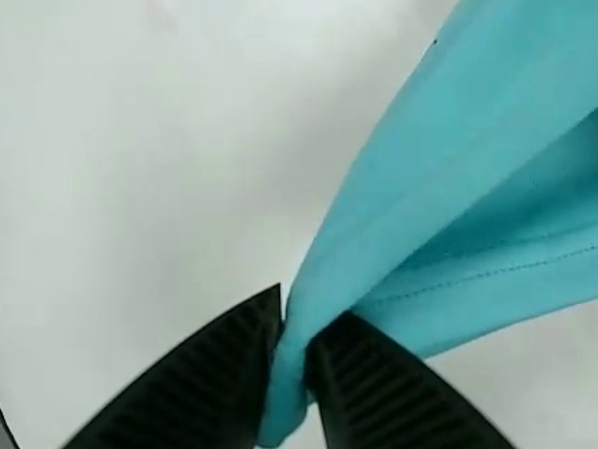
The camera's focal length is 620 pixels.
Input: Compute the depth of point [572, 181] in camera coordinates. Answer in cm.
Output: 19.8 centimeters.
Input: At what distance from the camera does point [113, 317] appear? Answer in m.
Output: Approximately 0.401 meters.
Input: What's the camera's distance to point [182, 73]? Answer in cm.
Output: Somewhere near 33.8 centimeters.
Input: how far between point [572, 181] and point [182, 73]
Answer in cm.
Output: That's roughly 21.6 centimeters.
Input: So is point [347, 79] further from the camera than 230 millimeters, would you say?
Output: yes
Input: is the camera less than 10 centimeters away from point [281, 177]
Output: no
